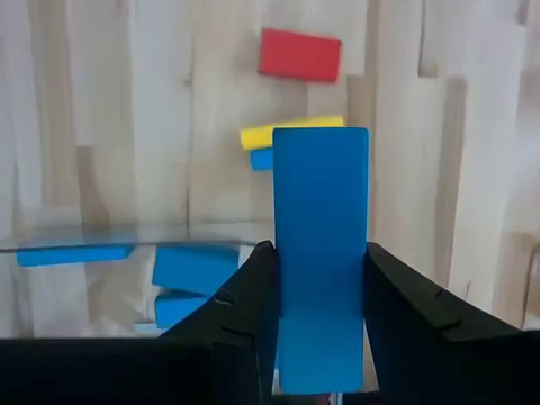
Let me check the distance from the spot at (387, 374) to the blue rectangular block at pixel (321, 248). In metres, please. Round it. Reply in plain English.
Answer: Measured point to point, the spot at (387, 374) and the blue rectangular block at pixel (321, 248) are 0.03 m apart.
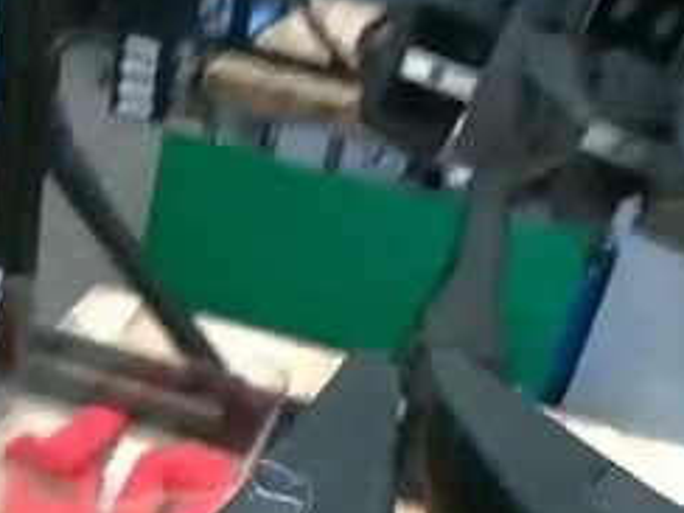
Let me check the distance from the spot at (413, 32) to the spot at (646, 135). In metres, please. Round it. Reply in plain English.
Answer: Measured point to point, the spot at (413, 32) and the spot at (646, 135) are 0.10 m apart.
